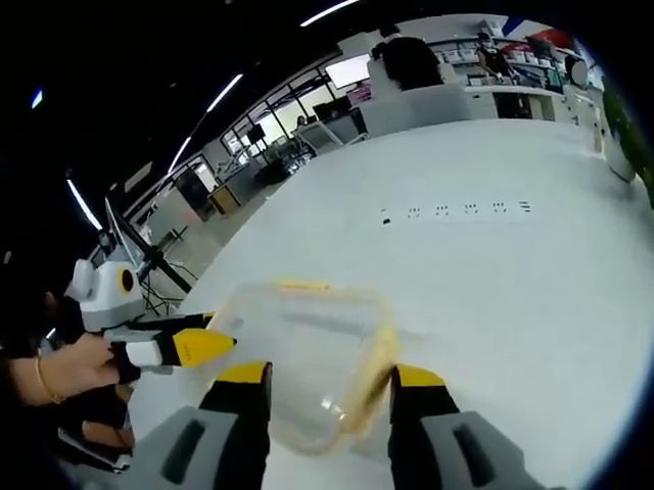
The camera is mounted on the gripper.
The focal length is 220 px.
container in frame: True
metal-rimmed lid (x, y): Not found
